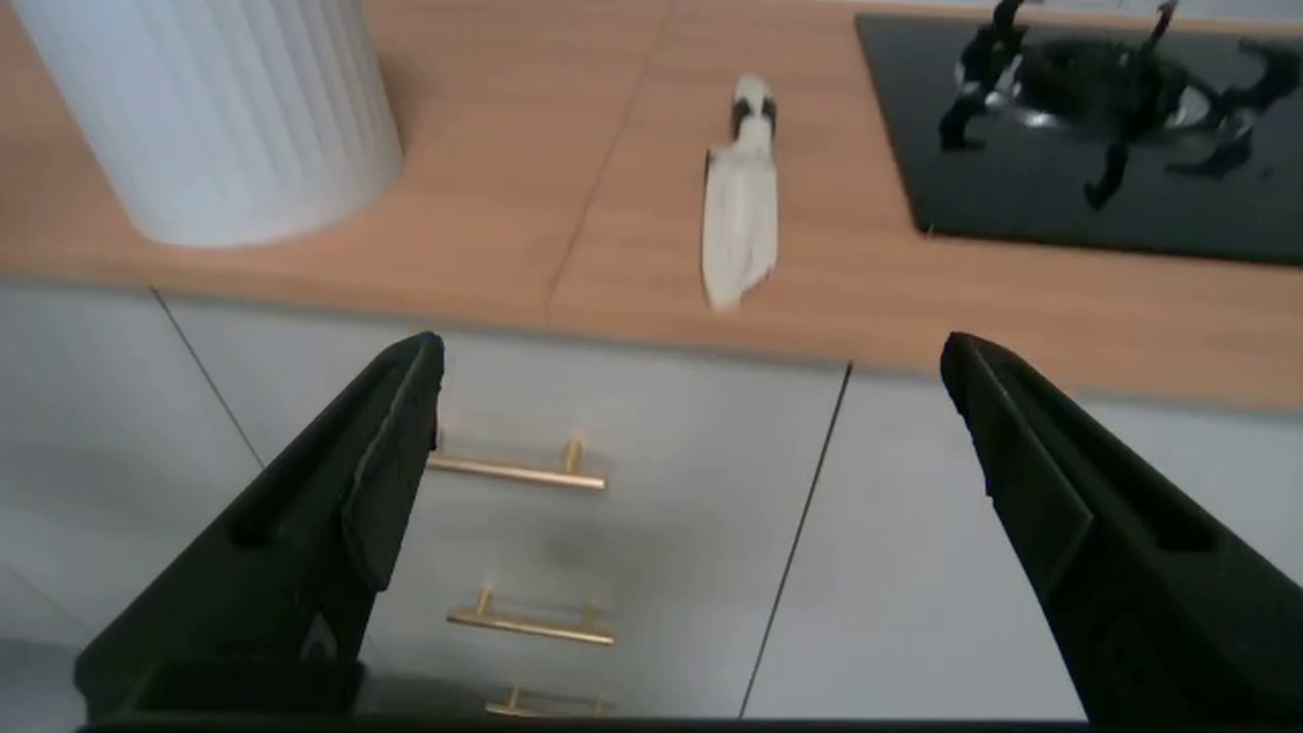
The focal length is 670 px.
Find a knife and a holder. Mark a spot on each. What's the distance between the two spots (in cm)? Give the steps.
Knife: pixel (742, 192), depth ~ 38.0 cm
Holder: pixel (214, 102), depth ~ 31.0 cm
Gap across the image ~ 25.9 cm
Depth gap = 38.0 - 31.0 = 7.0 cm
Total distance = sqrt(gap across the image**2 + depth gap**2) = sqrt(25.9**2 + 7.0**2) = 26.8 cm
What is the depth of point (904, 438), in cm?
40.1
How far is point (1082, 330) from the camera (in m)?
0.33
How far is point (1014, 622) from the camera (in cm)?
58.9
